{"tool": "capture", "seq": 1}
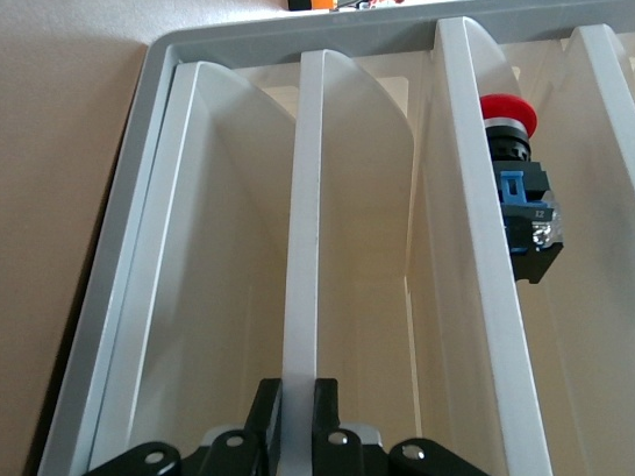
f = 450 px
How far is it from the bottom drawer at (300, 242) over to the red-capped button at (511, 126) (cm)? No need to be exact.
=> 10 cm
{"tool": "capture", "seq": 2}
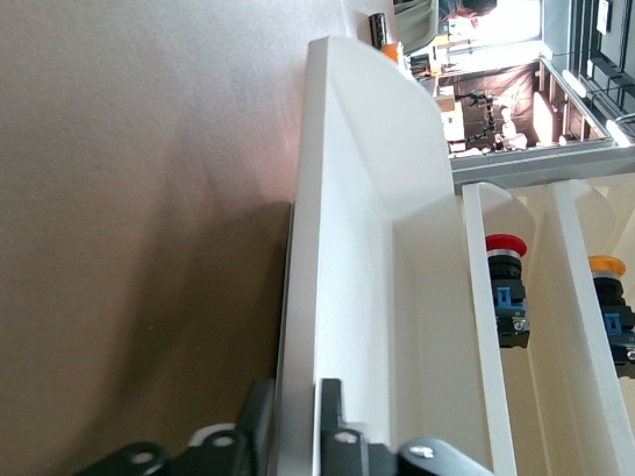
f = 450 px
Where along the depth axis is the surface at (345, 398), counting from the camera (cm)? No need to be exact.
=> 23 cm
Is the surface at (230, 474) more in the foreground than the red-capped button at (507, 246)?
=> yes
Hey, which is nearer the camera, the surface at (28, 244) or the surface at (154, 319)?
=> the surface at (28, 244)
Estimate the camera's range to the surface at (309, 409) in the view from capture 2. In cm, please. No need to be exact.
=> 15 cm
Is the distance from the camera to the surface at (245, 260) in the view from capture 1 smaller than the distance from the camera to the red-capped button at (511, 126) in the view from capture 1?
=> no
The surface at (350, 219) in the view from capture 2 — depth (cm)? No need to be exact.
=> 28 cm
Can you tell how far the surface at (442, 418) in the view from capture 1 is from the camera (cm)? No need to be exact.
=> 22 cm
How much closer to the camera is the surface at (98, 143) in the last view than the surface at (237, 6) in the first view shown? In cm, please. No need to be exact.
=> 20 cm
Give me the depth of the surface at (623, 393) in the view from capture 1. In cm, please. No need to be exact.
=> 18 cm
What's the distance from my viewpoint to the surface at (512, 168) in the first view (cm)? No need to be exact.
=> 18 cm
